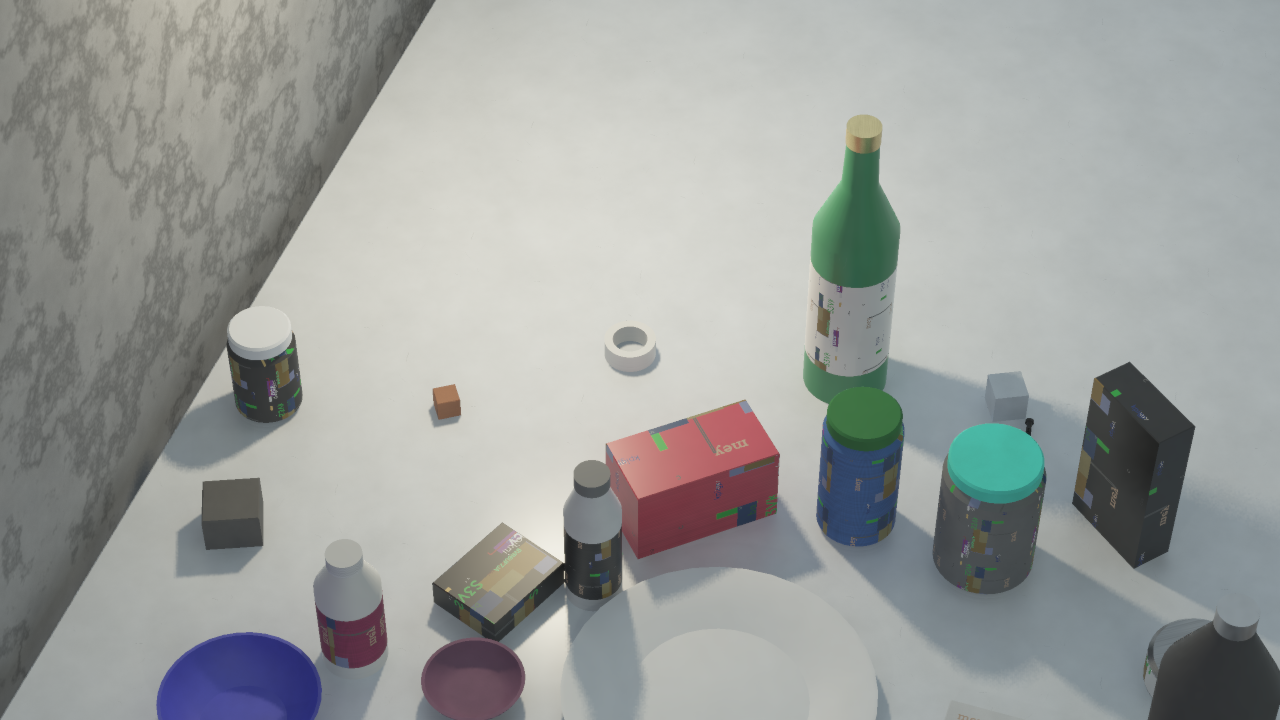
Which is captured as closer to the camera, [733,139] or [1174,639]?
[1174,639]

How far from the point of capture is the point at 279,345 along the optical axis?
2368 mm

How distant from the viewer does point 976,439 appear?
224.2cm

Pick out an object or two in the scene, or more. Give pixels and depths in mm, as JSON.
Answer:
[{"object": "box", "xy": [1132, 464], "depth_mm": 2250}, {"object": "bottle", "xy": [592, 538], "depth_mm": 2215}]

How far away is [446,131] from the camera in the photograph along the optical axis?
2707 mm

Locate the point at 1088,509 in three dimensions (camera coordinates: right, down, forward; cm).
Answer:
(38.7, 12.9, 234.4)

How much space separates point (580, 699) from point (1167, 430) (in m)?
0.525

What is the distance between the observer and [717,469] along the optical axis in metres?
2.289

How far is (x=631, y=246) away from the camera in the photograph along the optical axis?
102.04 inches

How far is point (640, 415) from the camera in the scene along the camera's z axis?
2.439m

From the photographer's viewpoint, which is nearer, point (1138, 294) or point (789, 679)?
point (789, 679)

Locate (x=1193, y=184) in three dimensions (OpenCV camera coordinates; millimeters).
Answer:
(541, -171, 2654)

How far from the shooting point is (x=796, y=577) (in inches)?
90.90

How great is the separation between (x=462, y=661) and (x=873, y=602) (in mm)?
350

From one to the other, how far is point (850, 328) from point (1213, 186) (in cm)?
48.8

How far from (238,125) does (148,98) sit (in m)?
0.209

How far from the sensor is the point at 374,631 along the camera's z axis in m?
2.203
